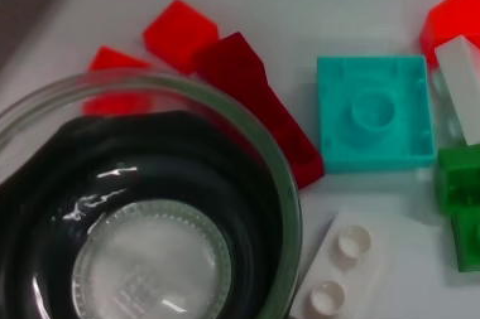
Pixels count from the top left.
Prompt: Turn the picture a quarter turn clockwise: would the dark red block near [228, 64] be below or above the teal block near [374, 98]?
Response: above

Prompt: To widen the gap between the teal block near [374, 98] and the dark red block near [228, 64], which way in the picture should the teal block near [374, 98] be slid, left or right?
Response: right

